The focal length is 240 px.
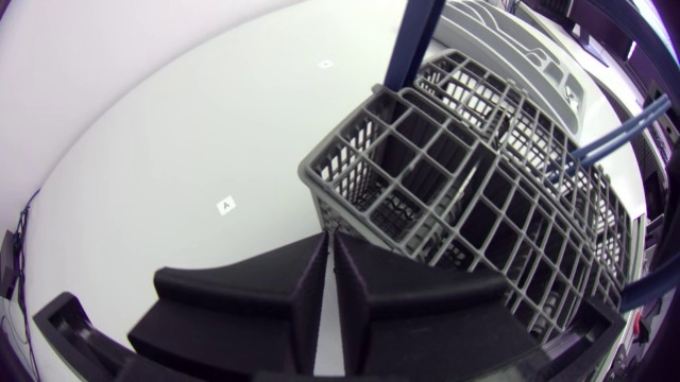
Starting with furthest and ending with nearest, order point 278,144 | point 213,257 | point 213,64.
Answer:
point 213,64
point 278,144
point 213,257

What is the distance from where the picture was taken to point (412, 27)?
0.313 feet

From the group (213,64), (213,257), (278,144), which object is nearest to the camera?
(213,257)

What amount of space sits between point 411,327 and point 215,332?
35mm

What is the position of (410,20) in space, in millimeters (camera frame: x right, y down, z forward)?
(38, -73, 94)

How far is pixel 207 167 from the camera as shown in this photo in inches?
9.52

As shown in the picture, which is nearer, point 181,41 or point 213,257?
point 213,257

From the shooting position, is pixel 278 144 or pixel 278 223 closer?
pixel 278 223

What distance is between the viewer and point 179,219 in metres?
0.212

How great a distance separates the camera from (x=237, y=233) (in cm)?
20.4

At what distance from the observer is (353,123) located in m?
0.107

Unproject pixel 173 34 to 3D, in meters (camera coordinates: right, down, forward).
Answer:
(-0.312, -0.277, 0.346)

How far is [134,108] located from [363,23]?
1.476ft

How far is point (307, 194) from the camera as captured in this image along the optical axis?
222mm

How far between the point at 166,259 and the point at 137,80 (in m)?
0.399

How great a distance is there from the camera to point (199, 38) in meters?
0.395

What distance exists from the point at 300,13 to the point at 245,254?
47.0 cm

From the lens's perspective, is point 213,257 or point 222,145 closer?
point 213,257

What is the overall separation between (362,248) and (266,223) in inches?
5.90

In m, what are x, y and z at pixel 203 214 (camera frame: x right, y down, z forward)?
(-0.126, 0.042, 0.214)

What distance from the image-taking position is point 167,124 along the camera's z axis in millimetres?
280

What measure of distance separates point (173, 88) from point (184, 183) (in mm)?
201

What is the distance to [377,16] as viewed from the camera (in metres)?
0.409
